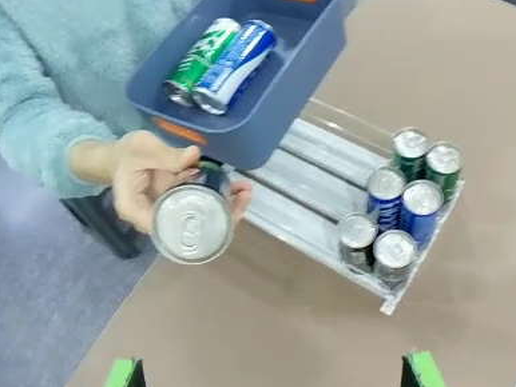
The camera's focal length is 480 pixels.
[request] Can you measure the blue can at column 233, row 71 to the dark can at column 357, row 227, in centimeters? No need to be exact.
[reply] 26 cm
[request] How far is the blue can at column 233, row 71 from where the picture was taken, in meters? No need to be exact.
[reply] 0.58 m
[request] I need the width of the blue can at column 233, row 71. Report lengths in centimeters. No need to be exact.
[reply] 5 cm
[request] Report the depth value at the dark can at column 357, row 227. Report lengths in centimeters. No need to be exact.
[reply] 62 cm
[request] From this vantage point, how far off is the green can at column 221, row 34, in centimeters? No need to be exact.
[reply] 61 cm
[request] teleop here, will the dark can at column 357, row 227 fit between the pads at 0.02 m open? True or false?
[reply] false
